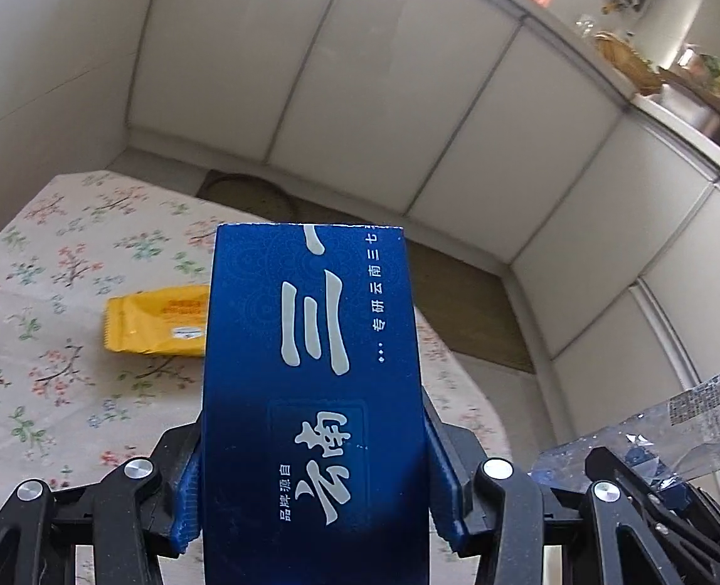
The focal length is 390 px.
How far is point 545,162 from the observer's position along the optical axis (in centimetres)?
93.3

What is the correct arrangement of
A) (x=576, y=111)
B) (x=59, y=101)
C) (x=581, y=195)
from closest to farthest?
(x=59, y=101)
(x=576, y=111)
(x=581, y=195)

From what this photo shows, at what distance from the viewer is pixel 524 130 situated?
0.87 meters

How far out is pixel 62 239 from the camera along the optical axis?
0.990 ft

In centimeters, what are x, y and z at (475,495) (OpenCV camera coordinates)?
(2.6, 4.3, 7.2)

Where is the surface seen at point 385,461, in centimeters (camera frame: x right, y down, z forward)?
(0.7, 4.0, 8.6)

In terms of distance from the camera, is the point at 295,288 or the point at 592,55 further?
the point at 592,55

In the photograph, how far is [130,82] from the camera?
0.71m

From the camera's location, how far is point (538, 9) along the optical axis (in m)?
0.65

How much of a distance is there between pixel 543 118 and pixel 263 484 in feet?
3.41

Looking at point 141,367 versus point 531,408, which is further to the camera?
point 531,408

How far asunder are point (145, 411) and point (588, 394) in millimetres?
873

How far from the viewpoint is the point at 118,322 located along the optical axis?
0.26m

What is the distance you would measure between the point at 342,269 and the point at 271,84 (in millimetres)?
845

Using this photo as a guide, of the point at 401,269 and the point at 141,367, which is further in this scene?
the point at 141,367

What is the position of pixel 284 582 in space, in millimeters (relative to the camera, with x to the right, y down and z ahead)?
(-15, 66, 68)

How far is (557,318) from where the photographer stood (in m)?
0.93

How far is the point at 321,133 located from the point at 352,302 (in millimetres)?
873

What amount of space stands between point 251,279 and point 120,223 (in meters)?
0.34

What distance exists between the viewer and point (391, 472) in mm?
85

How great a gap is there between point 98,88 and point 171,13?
0.24 metres

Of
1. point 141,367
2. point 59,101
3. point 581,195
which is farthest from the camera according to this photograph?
point 581,195

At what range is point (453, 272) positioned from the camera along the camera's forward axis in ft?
3.69
